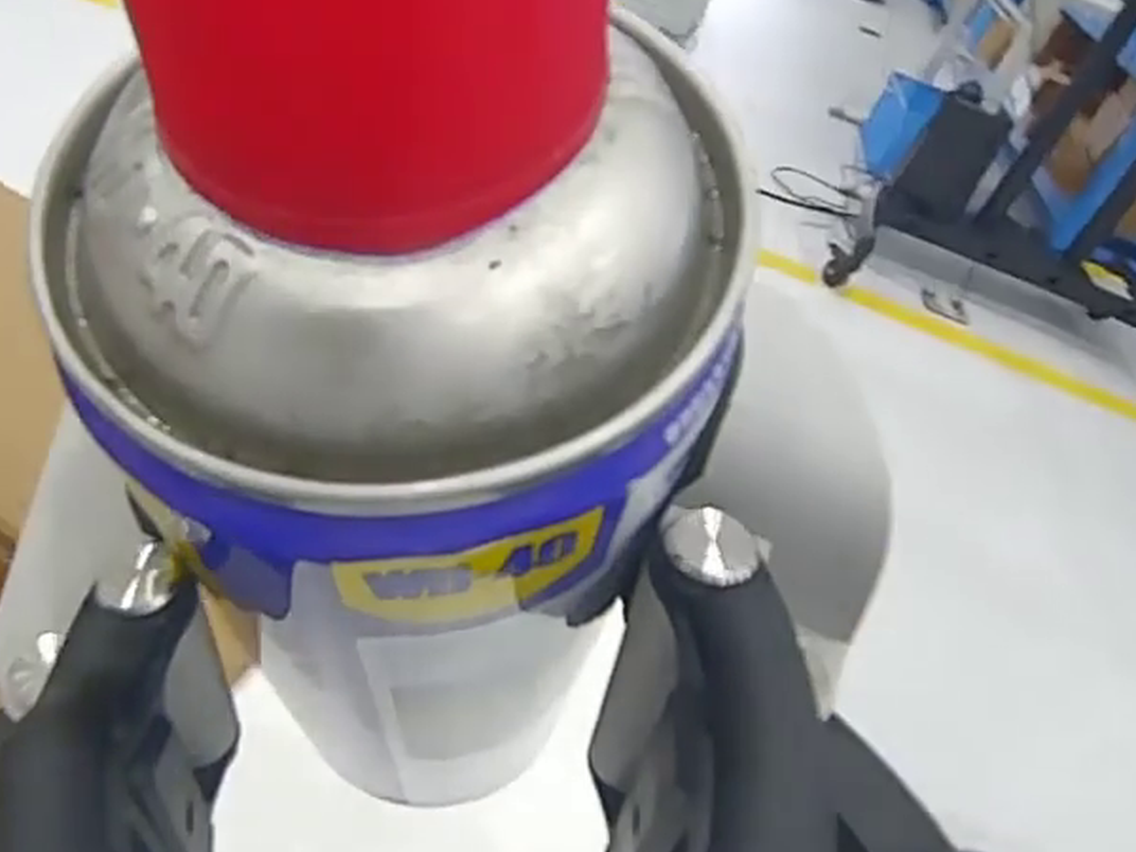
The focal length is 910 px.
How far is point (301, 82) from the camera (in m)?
0.058
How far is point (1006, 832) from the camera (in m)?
1.223
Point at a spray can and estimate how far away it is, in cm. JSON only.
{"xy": [392, 252], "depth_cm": 6.9}
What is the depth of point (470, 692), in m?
0.105
